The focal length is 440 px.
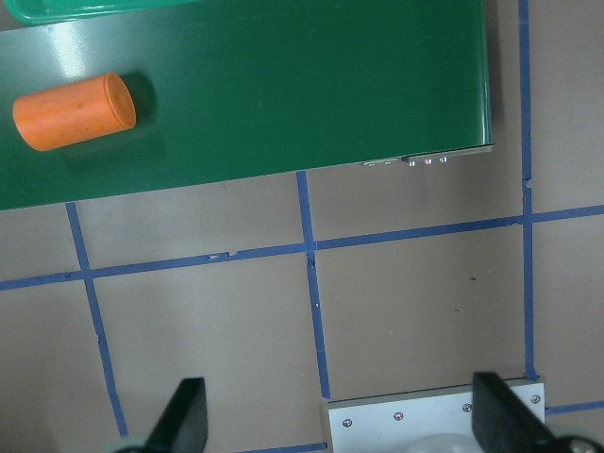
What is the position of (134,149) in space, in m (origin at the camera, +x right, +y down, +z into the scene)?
(-0.149, -0.068, 0.385)

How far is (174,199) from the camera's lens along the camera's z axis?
46.4 cm

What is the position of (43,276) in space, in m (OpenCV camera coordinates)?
(-0.286, 0.055, 0.481)

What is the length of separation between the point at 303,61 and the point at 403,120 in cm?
9.9

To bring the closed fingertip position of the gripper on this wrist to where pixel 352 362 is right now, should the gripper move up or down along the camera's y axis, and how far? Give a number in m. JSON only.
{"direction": "down", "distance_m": 0.100}

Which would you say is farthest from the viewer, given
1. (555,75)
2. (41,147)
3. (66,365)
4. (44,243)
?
(66,365)

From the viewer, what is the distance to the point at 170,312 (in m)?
0.491

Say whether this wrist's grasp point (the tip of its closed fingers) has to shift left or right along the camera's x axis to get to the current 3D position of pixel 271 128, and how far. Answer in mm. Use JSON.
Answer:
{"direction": "left", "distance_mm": 40}

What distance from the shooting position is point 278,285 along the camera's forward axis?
0.486 m

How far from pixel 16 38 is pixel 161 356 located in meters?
0.345

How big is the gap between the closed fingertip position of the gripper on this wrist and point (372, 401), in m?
0.385

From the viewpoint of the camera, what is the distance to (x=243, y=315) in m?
0.493

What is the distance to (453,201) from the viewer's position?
46.9 cm

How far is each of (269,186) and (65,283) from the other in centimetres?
25.0

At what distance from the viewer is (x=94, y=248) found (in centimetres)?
47.4

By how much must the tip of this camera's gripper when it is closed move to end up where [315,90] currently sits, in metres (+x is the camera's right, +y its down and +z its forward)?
(-0.002, -0.174, 0.215)

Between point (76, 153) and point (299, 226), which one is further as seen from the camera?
point (299, 226)

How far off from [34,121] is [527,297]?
51.6 centimetres

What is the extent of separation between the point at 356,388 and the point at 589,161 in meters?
0.356

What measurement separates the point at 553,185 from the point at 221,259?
0.365m

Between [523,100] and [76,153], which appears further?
[523,100]

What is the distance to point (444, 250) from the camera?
480mm

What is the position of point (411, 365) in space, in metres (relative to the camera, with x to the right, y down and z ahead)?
(0.124, 0.161, 0.508)

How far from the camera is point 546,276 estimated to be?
48.8 cm

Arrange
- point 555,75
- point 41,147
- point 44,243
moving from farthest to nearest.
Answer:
point 44,243 > point 555,75 > point 41,147

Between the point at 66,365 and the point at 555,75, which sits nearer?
the point at 555,75

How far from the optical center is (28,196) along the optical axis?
0.392 meters
